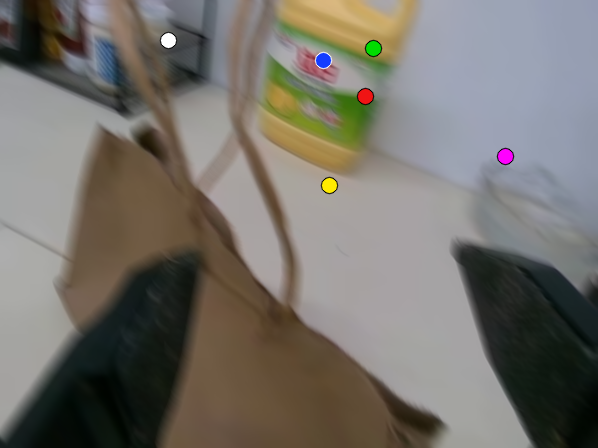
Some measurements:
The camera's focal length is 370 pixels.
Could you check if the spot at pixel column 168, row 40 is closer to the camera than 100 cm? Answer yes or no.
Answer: Yes
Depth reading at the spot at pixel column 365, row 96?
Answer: I'd say 41.2 cm.
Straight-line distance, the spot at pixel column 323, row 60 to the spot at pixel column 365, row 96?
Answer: Looks like 6.2 cm.
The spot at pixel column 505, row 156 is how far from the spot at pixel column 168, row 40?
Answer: About 49.0 cm apart.
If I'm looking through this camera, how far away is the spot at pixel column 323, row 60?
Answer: I'd say 40.8 cm.
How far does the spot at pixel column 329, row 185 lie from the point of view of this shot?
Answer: Roughly 45.3 cm.
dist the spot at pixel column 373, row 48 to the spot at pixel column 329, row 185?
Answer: Close to 15.9 cm.
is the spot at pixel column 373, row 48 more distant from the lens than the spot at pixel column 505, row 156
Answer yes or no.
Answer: No
